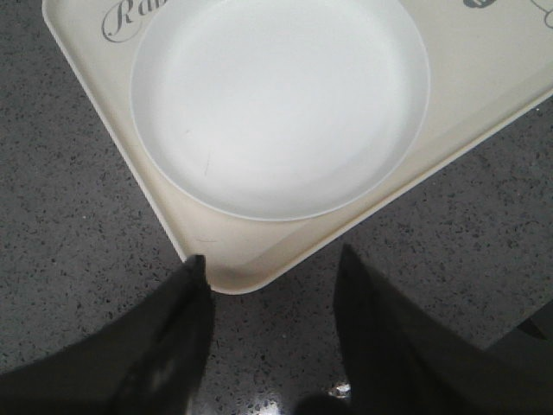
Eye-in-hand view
<question>Could you estimate how far the point at 286,32 is from the camera?</question>
<answer>29.4 centimetres.</answer>
<question>the depth at the point at 29,102?</question>
<answer>29.4 centimetres.</answer>
<question>Find the depth of the point at 427,194.</question>
<answer>25.5 centimetres.</answer>
<question>Give me the depth of the point at 17,167.</question>
<answer>28.0 centimetres.</answer>
